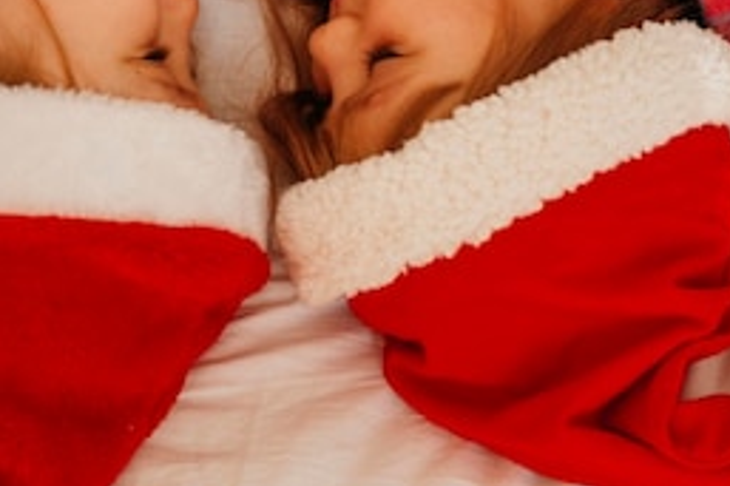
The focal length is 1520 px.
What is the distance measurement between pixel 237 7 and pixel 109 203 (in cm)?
25

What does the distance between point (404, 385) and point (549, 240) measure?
13cm

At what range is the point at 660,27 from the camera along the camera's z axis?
95 cm

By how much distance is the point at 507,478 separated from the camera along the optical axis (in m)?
0.91

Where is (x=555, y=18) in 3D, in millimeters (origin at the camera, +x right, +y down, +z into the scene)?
(125, -148, 998)

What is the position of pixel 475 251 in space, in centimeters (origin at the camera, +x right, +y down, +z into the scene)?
(7, 0, 91)

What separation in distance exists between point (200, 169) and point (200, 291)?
0.24ft

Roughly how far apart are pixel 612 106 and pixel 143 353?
31 centimetres

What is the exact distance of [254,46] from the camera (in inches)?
42.2

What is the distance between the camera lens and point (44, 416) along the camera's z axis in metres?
0.86

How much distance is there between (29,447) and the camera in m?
0.84

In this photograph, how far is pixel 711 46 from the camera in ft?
3.13

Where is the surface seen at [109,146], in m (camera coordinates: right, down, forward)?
(-0.15, -0.06, 0.89)

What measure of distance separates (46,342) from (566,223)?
31 cm

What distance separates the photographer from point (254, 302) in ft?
3.25

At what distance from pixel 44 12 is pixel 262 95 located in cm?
18

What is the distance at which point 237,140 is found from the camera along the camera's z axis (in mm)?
935

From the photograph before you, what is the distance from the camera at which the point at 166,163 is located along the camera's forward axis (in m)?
0.90
